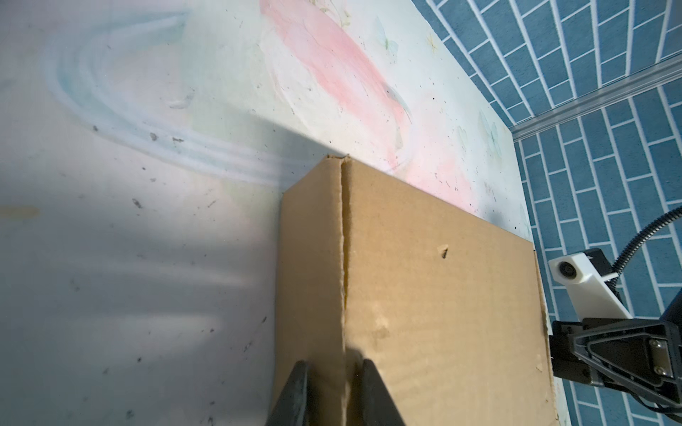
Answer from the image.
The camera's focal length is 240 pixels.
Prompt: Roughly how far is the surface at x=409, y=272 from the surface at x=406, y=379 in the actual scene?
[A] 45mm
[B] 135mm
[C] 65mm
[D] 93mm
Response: A

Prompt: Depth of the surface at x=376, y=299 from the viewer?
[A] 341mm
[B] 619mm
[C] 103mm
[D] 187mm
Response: C

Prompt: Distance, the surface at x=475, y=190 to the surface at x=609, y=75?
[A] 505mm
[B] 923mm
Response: A

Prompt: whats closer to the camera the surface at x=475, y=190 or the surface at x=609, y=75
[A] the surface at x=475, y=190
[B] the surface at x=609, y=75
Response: A

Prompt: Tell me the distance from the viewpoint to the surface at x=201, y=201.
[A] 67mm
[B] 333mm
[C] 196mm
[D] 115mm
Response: D

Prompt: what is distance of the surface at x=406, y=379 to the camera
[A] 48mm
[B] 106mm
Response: B

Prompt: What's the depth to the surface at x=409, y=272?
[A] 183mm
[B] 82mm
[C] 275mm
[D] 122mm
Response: D

